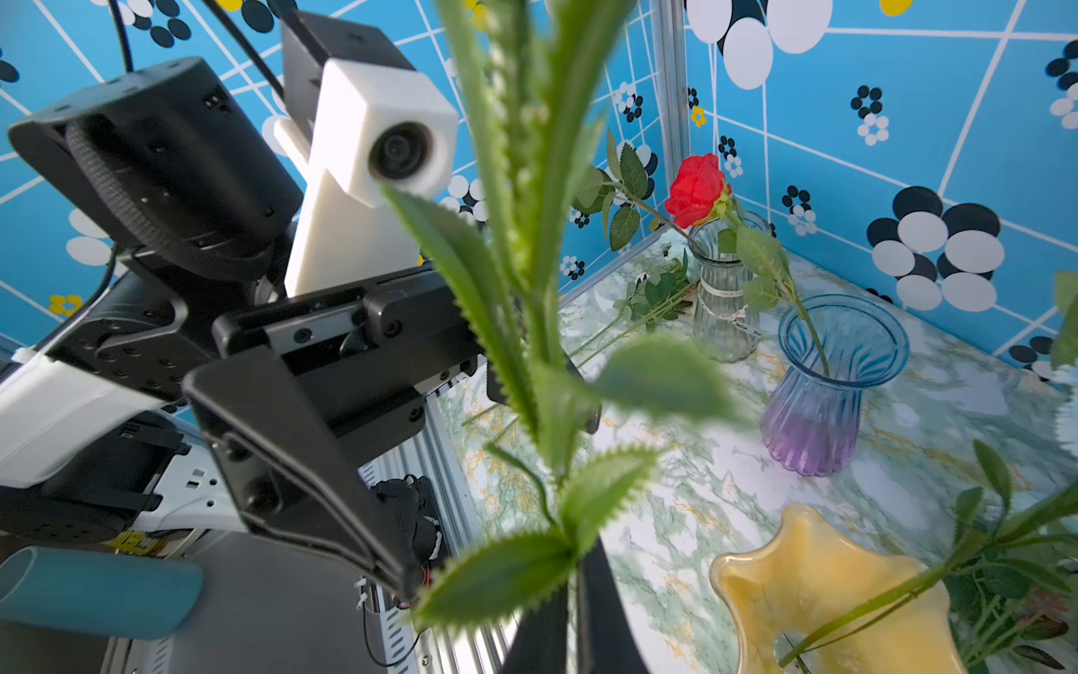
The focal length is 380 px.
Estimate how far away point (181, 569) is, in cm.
63.4
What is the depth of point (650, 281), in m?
0.72
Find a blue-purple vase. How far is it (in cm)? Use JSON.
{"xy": [828, 385], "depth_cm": 34.8}
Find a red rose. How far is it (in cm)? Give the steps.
Position in the image: (696, 189)
Edge pixels: (674, 181), (717, 200)
Span in the image = sqrt((717 - 674)**2 + (200 - 181)**2) = 47 px
Real span ~ 5.0 cm
Depth = focal length * real span / span in the image = 380 * 5.0 / 47 = 40.4 cm
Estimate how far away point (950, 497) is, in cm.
43.6
